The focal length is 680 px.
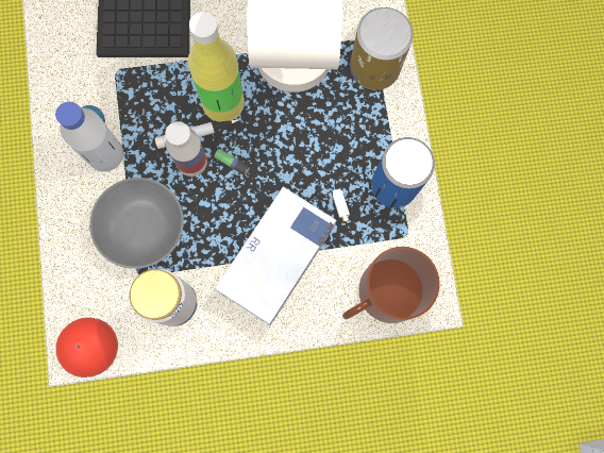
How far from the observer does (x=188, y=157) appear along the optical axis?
2.846 feet

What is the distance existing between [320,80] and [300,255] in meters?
0.263

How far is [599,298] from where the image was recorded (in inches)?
71.42

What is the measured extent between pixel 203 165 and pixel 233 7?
24.9 centimetres

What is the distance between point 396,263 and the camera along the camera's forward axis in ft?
3.047

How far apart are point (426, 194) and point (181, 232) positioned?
34.4 cm

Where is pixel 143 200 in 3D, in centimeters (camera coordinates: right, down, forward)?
(-21.8, -3.6, 93.7)

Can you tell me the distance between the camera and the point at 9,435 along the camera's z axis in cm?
172.1

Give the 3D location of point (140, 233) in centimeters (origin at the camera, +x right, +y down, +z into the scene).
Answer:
(-21.9, 0.9, 92.9)

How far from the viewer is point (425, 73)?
1926 mm

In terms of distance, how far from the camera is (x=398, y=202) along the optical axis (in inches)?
35.72

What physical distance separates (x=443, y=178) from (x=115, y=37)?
3.680 ft

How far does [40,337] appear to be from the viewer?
5.801 ft

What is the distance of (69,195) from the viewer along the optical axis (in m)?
0.942

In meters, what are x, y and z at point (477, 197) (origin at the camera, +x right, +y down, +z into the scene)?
(0.487, -0.081, 1.861)

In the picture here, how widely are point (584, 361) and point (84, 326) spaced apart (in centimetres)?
140.3

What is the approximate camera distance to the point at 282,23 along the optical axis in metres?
0.654

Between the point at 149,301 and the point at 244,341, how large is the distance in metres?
0.175
